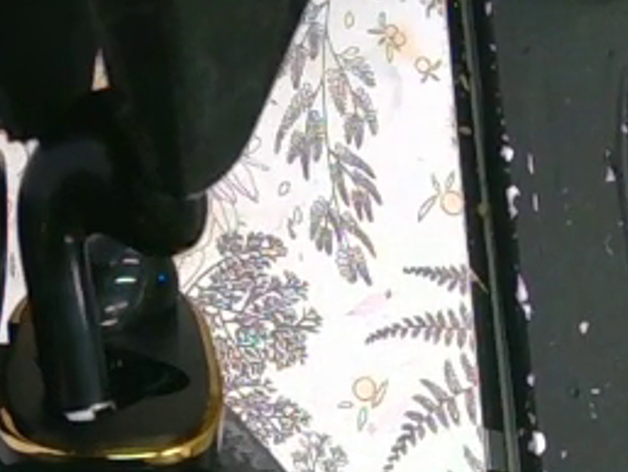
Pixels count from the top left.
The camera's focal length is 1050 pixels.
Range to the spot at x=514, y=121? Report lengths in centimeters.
38.9 cm
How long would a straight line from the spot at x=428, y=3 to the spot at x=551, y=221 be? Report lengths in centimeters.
9.0 cm
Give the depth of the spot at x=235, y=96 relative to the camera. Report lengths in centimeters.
8.1 cm
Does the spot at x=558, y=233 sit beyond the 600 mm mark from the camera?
nope
